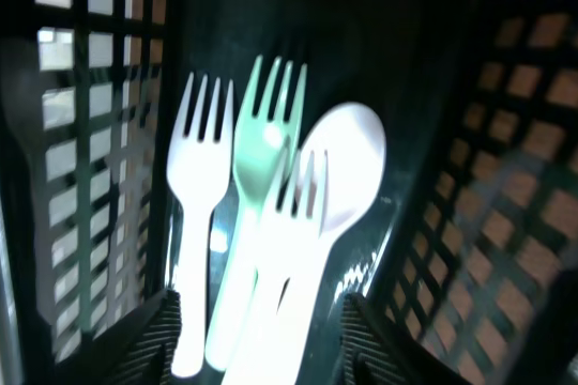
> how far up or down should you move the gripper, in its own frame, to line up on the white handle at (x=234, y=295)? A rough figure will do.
Shift 4 centimetres down.
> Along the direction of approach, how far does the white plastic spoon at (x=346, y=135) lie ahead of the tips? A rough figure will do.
5 centimetres along the approach axis.
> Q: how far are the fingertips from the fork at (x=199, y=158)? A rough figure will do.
I'd put it at 7 centimetres.
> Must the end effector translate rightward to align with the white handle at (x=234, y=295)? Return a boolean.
false
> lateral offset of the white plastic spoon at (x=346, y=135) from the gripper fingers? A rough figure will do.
From here, 3 centimetres right.
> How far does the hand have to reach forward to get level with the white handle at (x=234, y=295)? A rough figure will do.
Roughly 6 centimetres ahead of the tips.
